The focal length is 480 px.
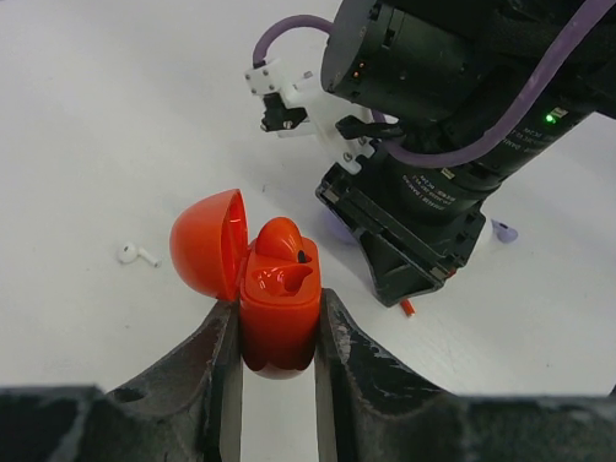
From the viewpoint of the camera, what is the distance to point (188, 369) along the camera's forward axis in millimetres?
85

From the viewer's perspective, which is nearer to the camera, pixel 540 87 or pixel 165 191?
pixel 540 87

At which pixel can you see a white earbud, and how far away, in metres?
(136,253), 0.360 metres

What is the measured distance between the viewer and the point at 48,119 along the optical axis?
430 millimetres

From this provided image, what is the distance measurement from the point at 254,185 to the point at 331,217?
0.077 meters

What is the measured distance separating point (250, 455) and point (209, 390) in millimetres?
238

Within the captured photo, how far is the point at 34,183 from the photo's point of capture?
0.387 metres

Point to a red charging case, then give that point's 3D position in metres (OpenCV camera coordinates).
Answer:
[282,302], at (-0.006, 0.016, 0.110)

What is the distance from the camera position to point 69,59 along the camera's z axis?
0.482m

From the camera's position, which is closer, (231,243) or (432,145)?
(231,243)

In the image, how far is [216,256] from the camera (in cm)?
11.1

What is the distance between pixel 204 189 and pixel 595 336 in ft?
1.125

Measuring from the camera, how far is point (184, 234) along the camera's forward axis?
114mm

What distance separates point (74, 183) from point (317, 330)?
0.345m

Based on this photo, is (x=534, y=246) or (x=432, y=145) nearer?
(x=432, y=145)

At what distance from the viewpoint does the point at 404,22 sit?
0.188 m

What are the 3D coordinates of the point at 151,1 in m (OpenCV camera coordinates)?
(-0.188, -0.276, 0.566)

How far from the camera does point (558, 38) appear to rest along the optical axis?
0.598 ft

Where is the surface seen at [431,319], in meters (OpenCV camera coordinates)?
(0.095, 0.068, 0.373)
